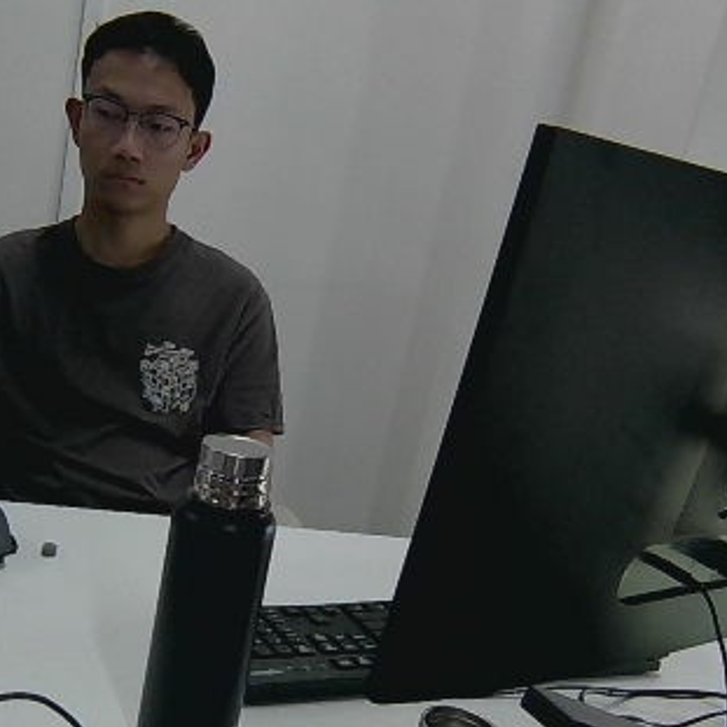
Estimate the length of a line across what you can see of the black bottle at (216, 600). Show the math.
Real size ≈ 6.5 cm
Edge pixels: (159, 591), (255, 607)
Size in pixels = sqrt((255 - 159)^2 + (607 - 591)^2) = 97 px
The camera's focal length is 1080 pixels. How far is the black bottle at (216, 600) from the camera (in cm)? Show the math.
Depth = focal length * real size / size in pixels = 1080 * 6.5 / 97 = 72.4 cm
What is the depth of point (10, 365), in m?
1.500
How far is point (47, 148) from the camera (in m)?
2.204
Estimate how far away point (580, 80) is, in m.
2.068
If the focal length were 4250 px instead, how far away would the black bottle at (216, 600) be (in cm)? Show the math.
Depth = focal length * real size / size in pixels = 4250 * 6.5 / 97 = 284.8 cm
